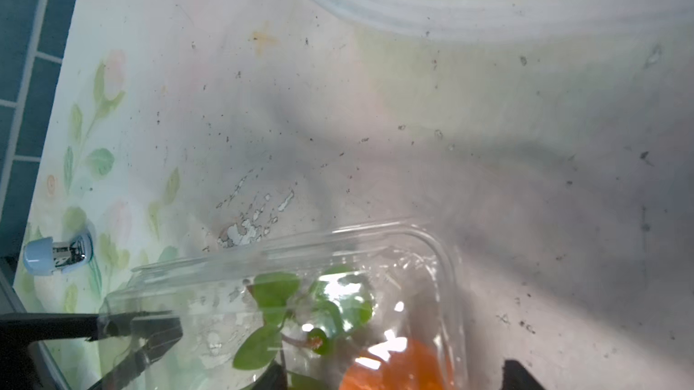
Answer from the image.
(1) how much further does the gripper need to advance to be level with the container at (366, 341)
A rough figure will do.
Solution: 2 inches from the fingertips.
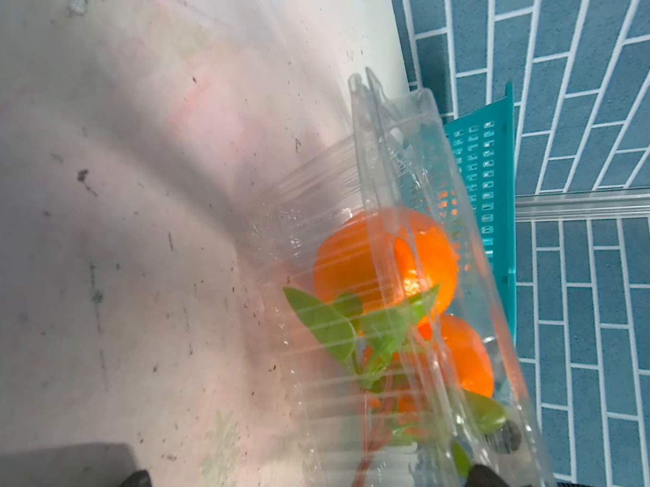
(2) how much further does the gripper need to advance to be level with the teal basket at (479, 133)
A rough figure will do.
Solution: 12 inches from the fingertips.
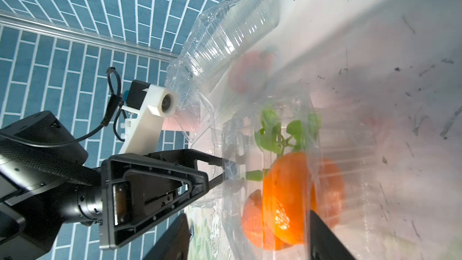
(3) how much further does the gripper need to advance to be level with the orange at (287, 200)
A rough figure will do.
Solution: 1 inch from the fingertips.
